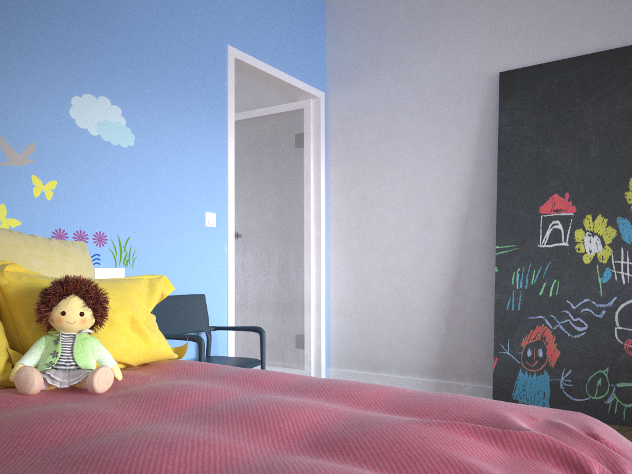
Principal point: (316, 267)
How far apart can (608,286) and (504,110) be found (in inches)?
47.2

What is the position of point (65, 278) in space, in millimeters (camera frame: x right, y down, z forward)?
(-707, 31, 1539)

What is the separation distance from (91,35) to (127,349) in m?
1.57

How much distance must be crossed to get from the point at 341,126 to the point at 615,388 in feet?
8.06

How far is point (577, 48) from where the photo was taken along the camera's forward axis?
10.3 feet

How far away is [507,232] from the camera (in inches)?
127

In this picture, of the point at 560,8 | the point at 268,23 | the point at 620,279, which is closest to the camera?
the point at 620,279

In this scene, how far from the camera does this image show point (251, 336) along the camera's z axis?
169 inches

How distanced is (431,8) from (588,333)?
90.5 inches

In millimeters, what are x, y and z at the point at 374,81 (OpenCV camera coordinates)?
(417, -1311, 3867)

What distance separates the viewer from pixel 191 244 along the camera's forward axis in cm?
297

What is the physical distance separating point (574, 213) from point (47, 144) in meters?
2.67

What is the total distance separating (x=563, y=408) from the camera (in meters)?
2.95

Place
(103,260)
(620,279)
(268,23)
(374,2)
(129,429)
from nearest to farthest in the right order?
(129,429), (103,260), (620,279), (268,23), (374,2)

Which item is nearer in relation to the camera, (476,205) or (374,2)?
(476,205)

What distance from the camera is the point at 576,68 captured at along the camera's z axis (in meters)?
3.10

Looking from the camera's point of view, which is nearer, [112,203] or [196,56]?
[112,203]

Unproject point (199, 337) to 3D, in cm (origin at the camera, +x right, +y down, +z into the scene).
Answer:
(-52, 31, 243)

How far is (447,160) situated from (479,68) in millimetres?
597

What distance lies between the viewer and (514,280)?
316 cm

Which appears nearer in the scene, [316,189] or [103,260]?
[103,260]

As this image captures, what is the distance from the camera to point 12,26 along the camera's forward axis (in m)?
2.19

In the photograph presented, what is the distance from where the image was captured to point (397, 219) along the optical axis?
12.3ft
